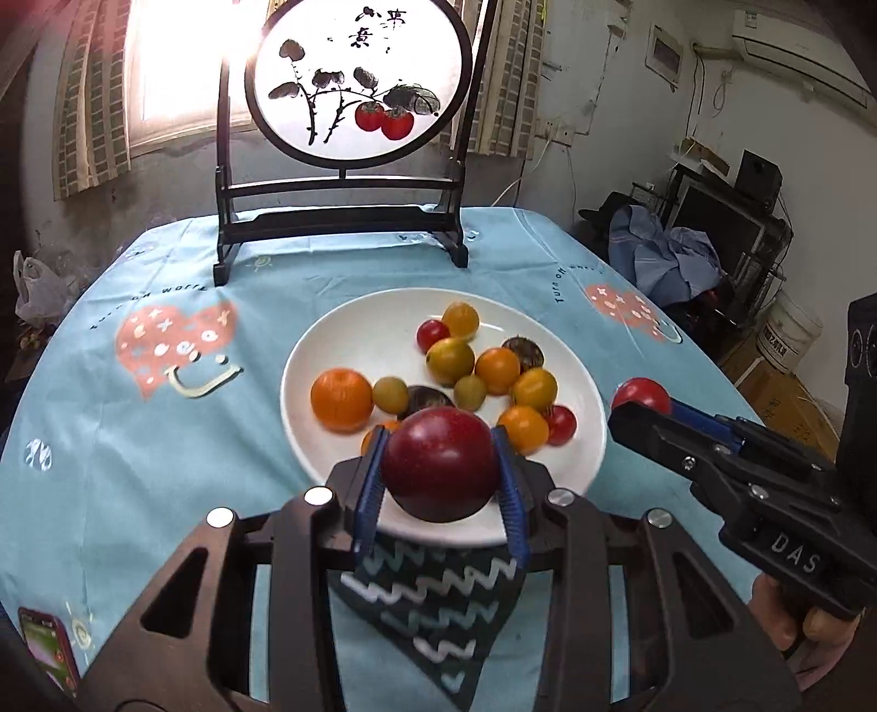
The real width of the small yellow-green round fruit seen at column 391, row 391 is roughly 2.4 cm.
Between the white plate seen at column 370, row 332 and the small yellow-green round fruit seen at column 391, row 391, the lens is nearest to the small yellow-green round fruit.
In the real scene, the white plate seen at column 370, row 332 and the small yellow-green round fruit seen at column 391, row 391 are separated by 10.9 cm, point to point.
